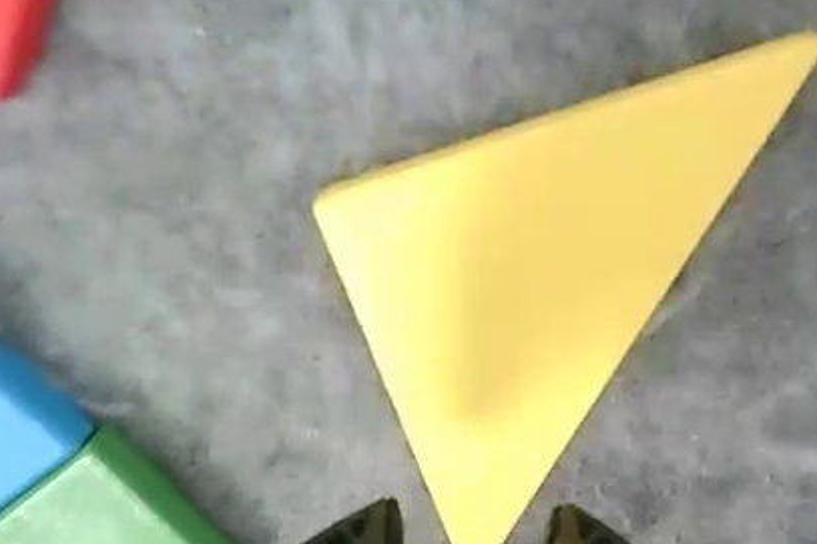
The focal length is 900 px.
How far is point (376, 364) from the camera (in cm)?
14.2
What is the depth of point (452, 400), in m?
0.139
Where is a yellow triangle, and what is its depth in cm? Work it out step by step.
Pixel: (506, 259)
Endpoints: (415, 159), (650, 313)
Size in the image = √((650 − 415)² + (313 − 159)²) = 281 px
Actual size ≈ 4.0 cm
Depth = focal length × actual size ÷ size in the image = 900 × 4.0 ÷ 281 = 12.8 cm
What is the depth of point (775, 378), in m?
0.141
